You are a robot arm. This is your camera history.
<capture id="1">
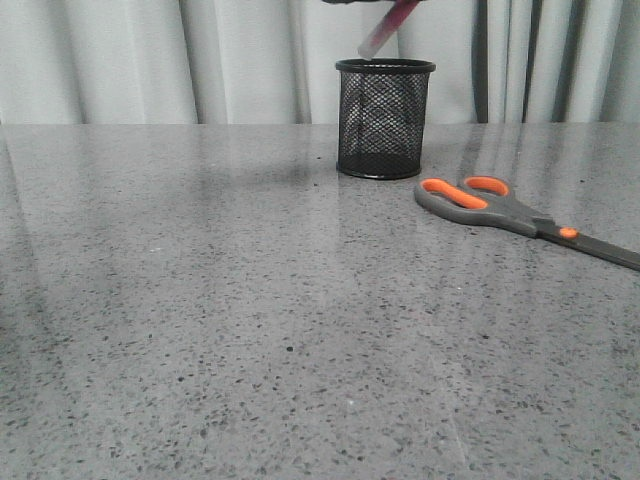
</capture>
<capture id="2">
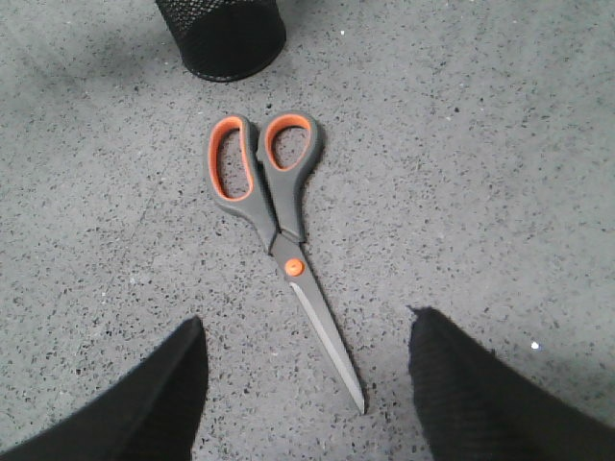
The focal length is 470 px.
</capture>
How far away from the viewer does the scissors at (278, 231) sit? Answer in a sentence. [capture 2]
It's 27.1 centimetres away.
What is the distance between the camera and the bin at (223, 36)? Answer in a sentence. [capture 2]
Its depth is about 33.2 centimetres.
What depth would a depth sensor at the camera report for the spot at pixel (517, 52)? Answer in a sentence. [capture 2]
The depth is 31.6 centimetres.
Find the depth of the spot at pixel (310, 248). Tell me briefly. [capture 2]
About 27.0 centimetres.
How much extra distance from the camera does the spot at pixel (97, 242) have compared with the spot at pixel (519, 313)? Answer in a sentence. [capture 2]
I'd say 6.4 centimetres.
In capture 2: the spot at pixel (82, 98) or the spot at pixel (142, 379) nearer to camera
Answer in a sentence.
It looks like the spot at pixel (142, 379) is nearer.
